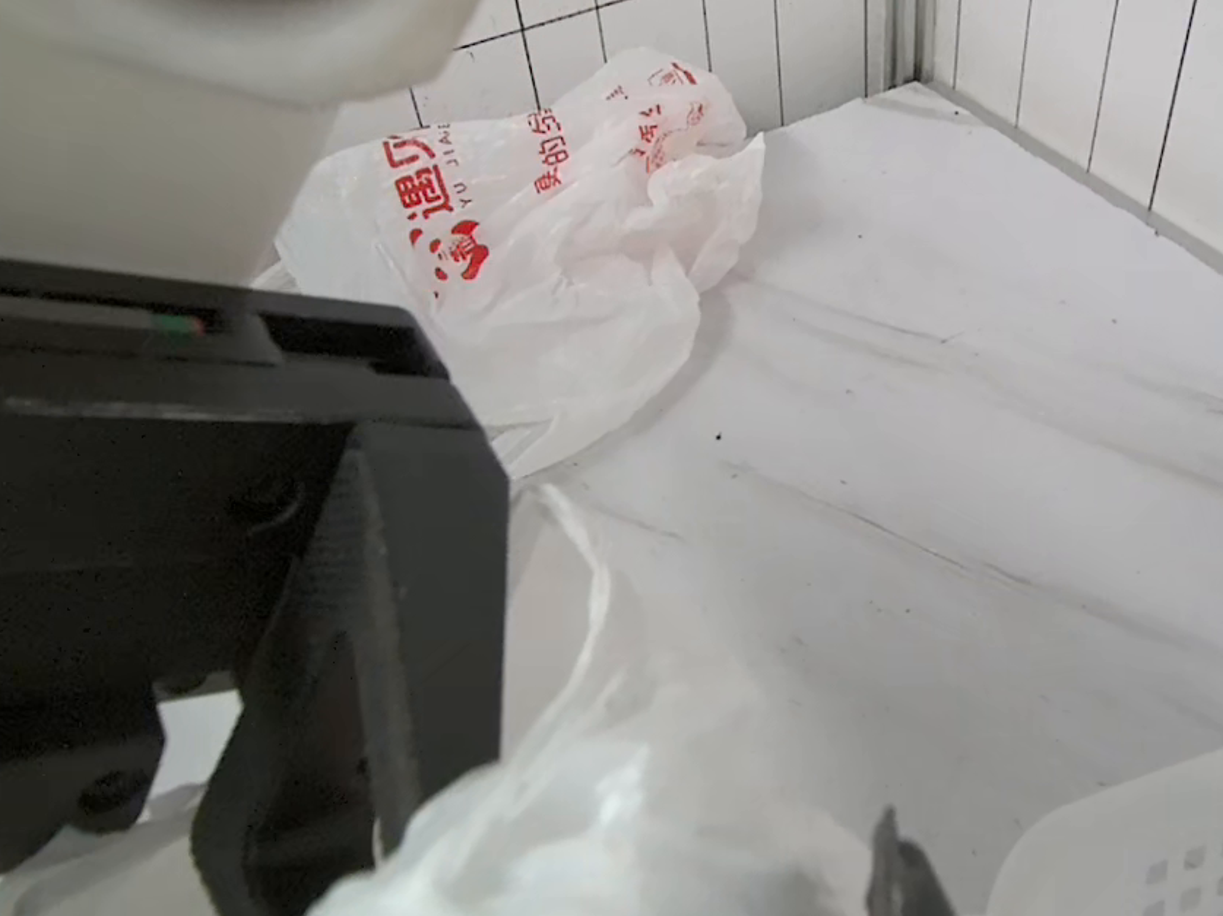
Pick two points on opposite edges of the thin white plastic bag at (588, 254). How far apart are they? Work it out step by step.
True size ≈ 17.5 cm
Edges: (443, 127), (690, 343)
Size in pixels = √((690 - 443)² + (343 - 127)²) = 328 px
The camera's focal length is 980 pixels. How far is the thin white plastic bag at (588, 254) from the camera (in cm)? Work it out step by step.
Distance from the camera = focal length · true size / size in pixels = 980 · 17.5 / 328 = 52.3 cm
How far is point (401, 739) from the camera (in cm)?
10.1
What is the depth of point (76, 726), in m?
0.119
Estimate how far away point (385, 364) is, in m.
0.137
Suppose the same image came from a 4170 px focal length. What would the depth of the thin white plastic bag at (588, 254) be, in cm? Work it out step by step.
Distance from the camera = focal length · true size / size in pixels = 4170 · 17.5 / 328 = 222.5 cm
